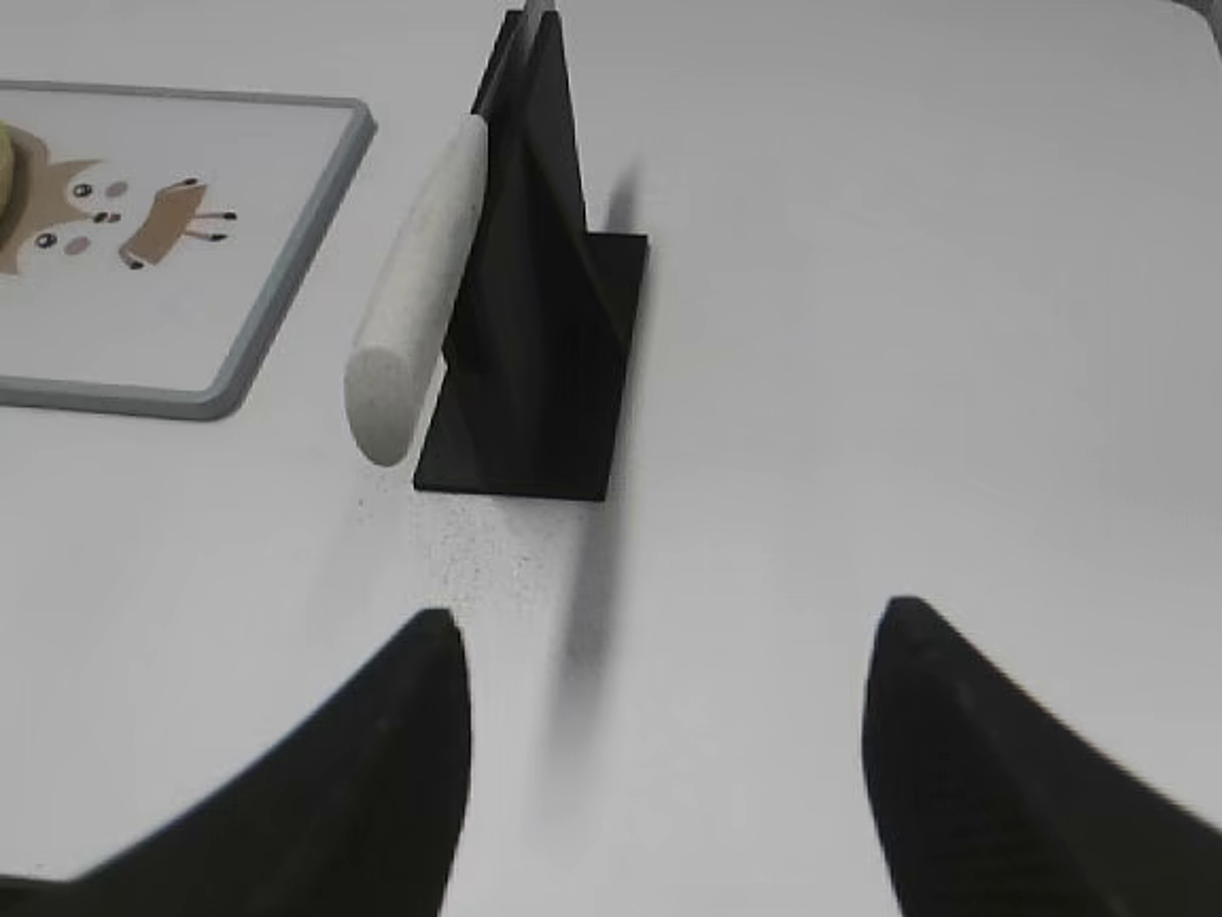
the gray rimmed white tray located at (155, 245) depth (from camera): 50.3 centimeters
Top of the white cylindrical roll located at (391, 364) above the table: 14.8 centimeters
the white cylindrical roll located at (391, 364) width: 2.1 centimeters
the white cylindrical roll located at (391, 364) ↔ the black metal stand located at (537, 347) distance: 14.0 centimeters
